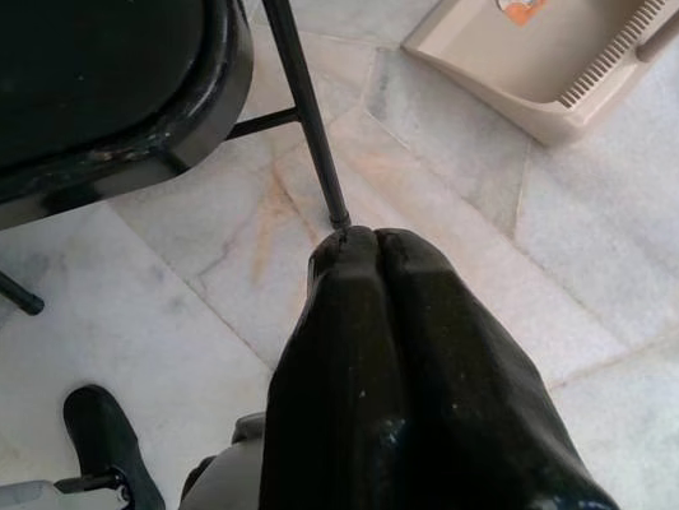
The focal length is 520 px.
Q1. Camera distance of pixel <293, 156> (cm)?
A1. 63.9

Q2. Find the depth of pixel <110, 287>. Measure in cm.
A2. 63.9

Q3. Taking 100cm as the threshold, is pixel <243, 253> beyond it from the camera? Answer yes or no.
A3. no

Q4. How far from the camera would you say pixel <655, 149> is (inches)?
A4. 24.1

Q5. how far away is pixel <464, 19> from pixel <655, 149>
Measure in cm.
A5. 27.4

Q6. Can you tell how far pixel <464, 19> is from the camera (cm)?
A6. 62.4

